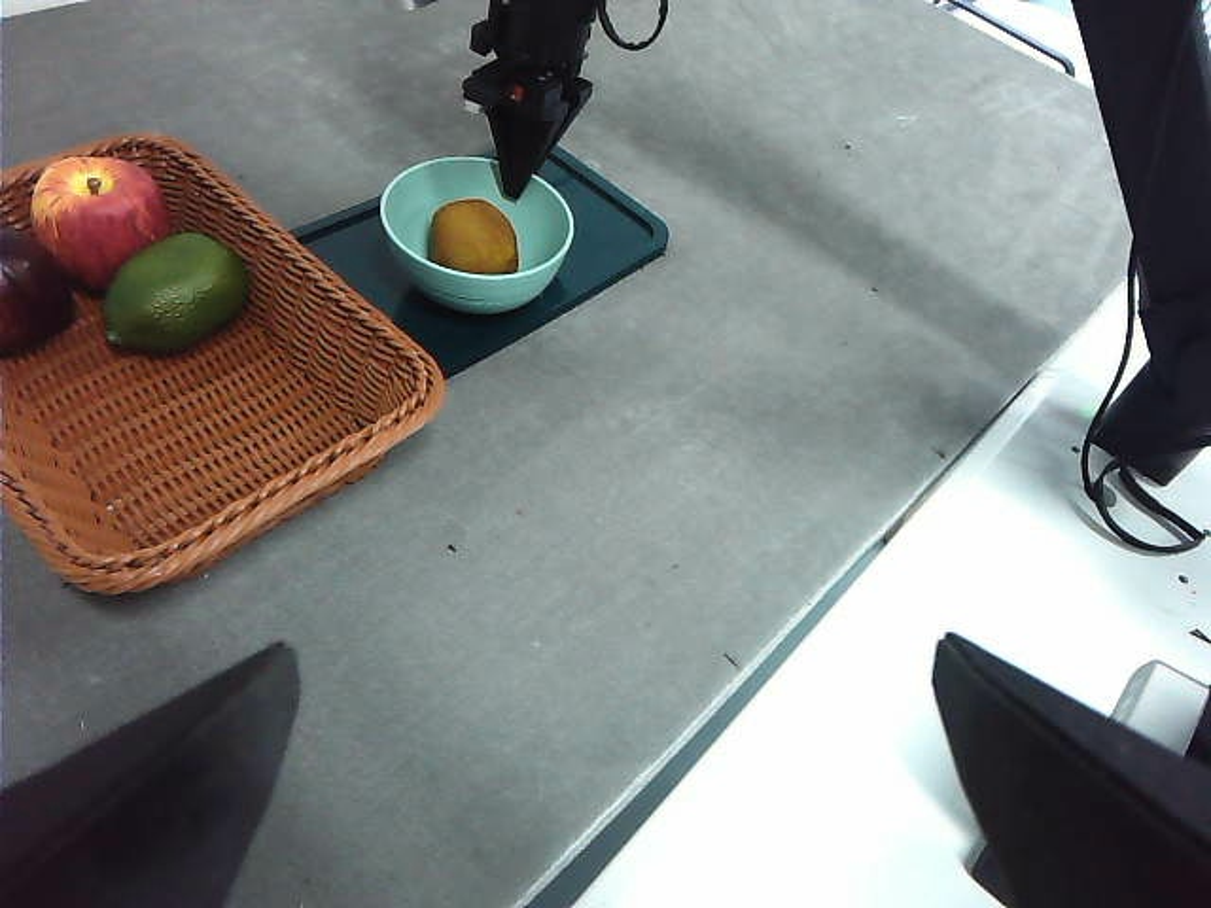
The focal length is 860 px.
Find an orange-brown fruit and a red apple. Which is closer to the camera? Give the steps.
Orange-brown fruit: pixel (472, 237), depth ≈ 54.7 cm
Red apple: pixel (95, 197), depth ≈ 46.9 cm
Depths: 46.9 < 54.7
Closer to the camera: red apple
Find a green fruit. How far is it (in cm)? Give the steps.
Pixel: (175, 292)
Edges: (147, 245), (196, 343)
Span in pixels = √((196 − 147)² + (343 − 245)²) = 110 px
Actual span ≈ 5.8 cm
Depth = focal length × actual span ÷ span in pixels = 860 × 5.8 ÷ 110 = 45.3 cm
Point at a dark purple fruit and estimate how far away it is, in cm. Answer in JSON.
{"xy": [25, 296], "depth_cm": 45.3}
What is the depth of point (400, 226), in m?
0.561
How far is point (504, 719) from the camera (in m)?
0.405
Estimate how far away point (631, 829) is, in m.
0.387
